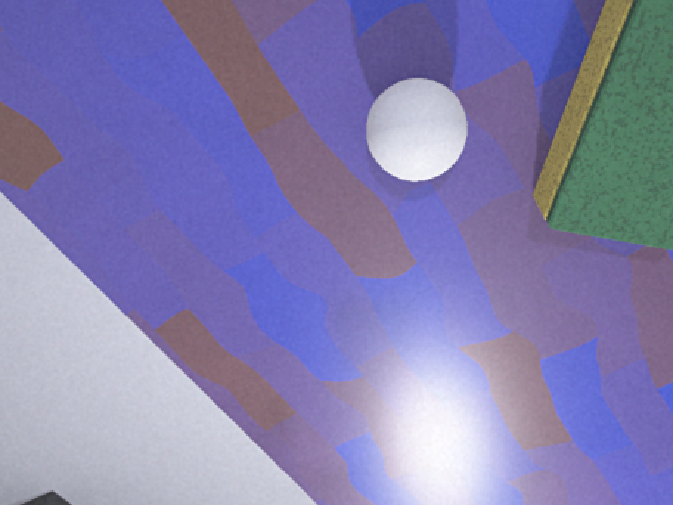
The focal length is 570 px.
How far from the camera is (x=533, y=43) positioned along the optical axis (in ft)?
0.782

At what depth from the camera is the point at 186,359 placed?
0.348m

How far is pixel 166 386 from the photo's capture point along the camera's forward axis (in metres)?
1.367

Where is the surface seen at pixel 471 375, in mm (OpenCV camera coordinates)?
(82, 75, 342)

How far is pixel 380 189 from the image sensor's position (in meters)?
0.280

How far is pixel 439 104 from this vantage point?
0.221m

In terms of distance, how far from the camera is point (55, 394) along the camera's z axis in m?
1.405

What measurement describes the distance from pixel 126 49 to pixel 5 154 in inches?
3.41

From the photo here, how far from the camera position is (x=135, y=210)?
0.295 m

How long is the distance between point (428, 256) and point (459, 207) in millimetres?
32

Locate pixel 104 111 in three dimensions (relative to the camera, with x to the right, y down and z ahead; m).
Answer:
(-0.108, -0.066, 0.267)

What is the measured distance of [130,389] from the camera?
1.379 m

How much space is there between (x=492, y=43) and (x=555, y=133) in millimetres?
53
